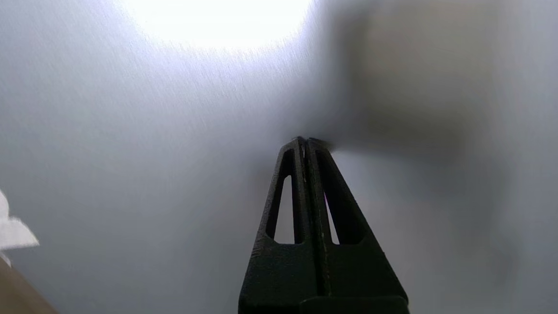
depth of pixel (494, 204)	190 mm
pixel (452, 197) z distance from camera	190 mm
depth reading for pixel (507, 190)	184 mm
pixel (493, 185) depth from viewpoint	184 mm
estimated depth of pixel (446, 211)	191 mm
